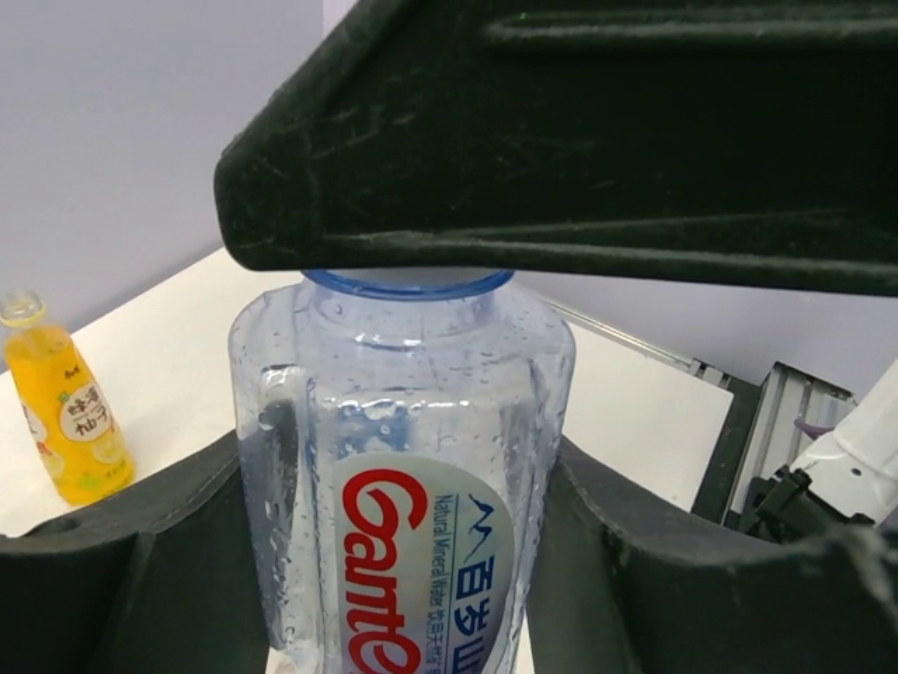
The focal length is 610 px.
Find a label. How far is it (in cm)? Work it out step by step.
Pixel: (425, 532)
Opposite edges: (338, 563), (514, 563)
Span in pixels = 514 - 338 = 176 px
Real span ≈ 2.6 cm
Depth = focal length * real span / span in pixels = 610 * 2.6 / 176 = 9.0 cm
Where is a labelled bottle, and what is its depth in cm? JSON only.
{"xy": [75, 428], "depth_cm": 49.8}
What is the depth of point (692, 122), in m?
0.060
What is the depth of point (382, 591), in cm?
8.7
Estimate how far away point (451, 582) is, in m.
0.087
